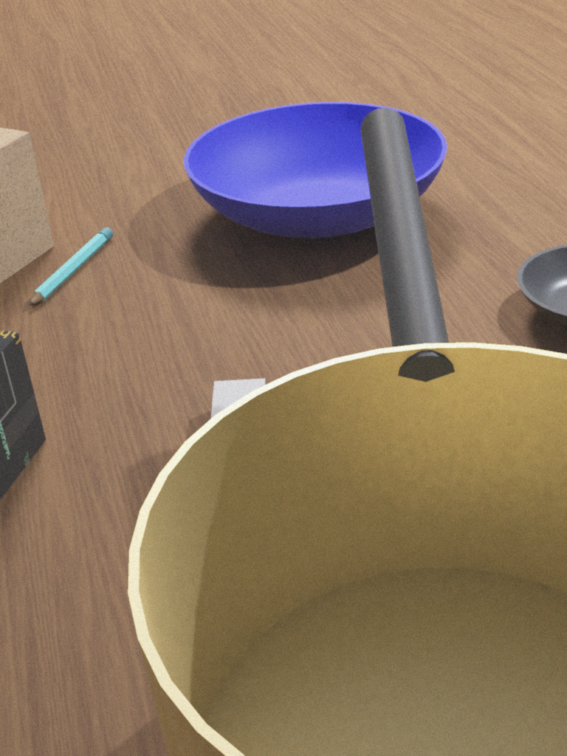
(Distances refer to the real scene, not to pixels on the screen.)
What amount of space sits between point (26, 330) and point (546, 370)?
364 millimetres

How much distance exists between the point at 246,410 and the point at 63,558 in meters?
0.15

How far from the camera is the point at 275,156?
2.582 feet

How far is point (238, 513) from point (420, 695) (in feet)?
0.32

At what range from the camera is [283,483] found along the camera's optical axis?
1.286 feet

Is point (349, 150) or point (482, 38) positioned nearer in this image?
point (349, 150)

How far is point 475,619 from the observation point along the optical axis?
1.369ft

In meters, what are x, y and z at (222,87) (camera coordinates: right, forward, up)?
(-0.057, 0.974, 0.274)

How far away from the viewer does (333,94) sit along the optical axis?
93.9 cm

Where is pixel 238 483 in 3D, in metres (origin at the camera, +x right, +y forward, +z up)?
(-0.016, 0.374, -0.038)

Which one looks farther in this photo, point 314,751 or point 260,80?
point 260,80

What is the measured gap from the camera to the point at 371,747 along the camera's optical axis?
37.2 centimetres

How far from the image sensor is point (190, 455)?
34.4 centimetres

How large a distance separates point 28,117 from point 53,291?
340 mm

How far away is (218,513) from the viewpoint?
0.37 m

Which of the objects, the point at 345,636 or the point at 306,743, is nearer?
the point at 306,743

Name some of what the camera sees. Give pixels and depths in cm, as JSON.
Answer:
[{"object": "pencil", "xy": [71, 266], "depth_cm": 68.5}]

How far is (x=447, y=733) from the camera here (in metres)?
0.38
